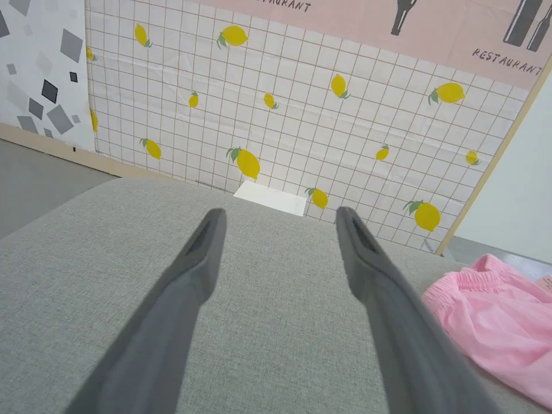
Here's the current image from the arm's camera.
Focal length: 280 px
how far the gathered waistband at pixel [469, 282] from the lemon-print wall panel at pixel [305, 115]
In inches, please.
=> Best guess: 24.8 inches.
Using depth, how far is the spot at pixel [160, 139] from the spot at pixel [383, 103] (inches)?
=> Roughly 28.1 inches in a straight line.
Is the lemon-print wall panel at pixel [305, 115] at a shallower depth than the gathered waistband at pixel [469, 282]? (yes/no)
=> No
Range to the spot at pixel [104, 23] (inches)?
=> 30.8 inches from the camera.
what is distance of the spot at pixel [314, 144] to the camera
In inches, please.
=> Approximately 33.6 inches.
